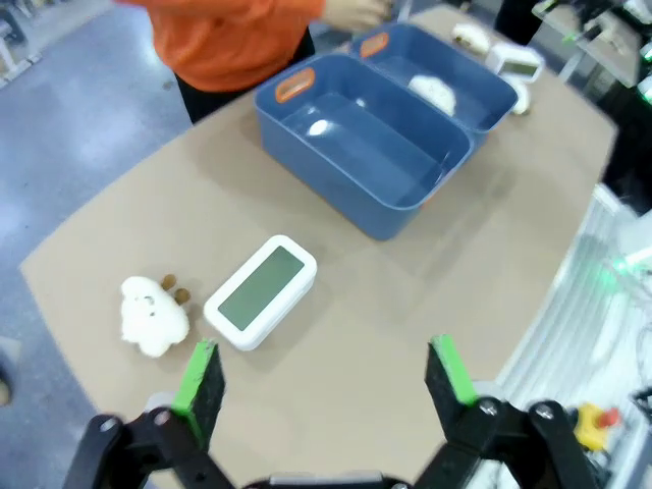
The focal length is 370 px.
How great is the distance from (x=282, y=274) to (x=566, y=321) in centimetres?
60.4

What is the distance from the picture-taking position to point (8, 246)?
52.11 inches

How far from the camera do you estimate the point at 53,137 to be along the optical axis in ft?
5.37

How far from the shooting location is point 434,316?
46.6 cm

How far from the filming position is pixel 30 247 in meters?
1.34

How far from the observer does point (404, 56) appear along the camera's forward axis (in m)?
0.68

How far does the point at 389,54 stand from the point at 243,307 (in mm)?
580

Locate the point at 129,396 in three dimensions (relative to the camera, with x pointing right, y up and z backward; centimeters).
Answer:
(-23.8, -17.8, -38.1)

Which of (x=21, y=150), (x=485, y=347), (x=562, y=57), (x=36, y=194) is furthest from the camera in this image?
(x=562, y=57)

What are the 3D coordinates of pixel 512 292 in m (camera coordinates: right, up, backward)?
(0.275, -0.063, -0.493)

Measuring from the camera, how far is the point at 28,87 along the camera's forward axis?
1829mm

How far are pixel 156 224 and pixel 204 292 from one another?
12.9 cm

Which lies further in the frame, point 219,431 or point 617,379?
point 617,379

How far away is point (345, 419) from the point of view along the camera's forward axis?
400 millimetres

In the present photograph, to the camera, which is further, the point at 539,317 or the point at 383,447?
the point at 539,317

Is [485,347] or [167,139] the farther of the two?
[167,139]

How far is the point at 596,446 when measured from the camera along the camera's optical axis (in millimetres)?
471

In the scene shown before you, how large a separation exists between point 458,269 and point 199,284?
13.94 inches

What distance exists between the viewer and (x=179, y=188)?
512 millimetres

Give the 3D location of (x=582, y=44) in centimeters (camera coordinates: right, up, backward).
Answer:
(128.1, 102.7, -131.3)

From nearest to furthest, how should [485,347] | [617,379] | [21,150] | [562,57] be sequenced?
[485,347] < [617,379] < [21,150] < [562,57]

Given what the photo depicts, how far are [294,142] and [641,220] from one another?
33.79 inches

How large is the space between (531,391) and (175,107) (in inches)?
77.94
